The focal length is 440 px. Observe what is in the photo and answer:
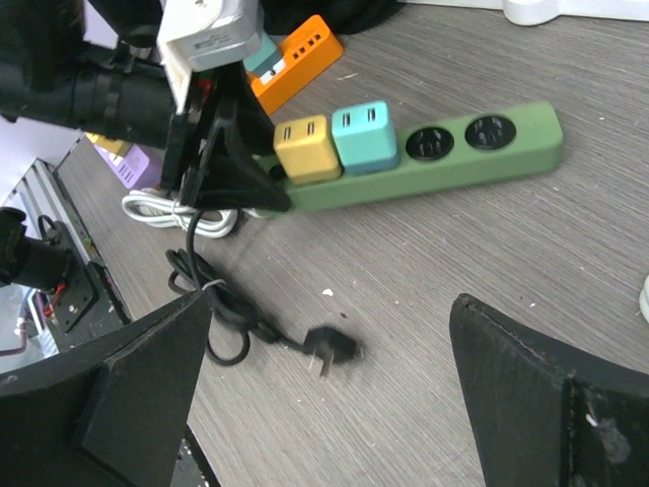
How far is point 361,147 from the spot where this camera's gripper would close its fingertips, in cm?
18.2

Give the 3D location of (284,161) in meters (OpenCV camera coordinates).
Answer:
(-0.029, -0.060, 0.326)

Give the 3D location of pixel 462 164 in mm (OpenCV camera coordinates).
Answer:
(101, -57, 316)

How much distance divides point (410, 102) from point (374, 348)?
235 millimetres

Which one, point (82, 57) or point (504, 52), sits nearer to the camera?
point (82, 57)

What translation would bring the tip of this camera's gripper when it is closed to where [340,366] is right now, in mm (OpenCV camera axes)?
(13, 83, 216)

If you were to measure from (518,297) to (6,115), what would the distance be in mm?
357

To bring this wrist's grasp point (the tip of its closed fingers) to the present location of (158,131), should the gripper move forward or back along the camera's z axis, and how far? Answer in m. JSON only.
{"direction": "forward", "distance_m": 0.136}

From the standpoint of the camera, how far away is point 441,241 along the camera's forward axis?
35.7 centimetres

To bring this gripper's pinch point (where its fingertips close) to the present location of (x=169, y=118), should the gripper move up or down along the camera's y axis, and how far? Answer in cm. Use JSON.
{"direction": "up", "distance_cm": 10.0}

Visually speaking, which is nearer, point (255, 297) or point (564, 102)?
point (564, 102)

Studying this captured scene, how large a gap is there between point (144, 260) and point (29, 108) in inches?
12.22

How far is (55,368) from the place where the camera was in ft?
0.272

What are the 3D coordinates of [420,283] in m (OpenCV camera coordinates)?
(0.078, 0.033, 0.354)

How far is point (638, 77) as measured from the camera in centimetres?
32.0

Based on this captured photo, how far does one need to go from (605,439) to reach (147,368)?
0.303 feet

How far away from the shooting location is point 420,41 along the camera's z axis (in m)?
0.442

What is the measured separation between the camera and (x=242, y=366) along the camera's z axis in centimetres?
41.8

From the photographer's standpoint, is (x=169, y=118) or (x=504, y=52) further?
(x=504, y=52)

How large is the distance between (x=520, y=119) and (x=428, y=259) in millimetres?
125

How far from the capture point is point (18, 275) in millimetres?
562

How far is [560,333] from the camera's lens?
29.0 cm

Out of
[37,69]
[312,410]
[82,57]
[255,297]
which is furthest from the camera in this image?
[255,297]

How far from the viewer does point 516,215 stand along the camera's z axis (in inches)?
13.09

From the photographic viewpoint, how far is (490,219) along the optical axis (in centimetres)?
34.2

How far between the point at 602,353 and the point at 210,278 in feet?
1.173

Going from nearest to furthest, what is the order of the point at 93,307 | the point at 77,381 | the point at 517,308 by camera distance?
the point at 77,381
the point at 517,308
the point at 93,307
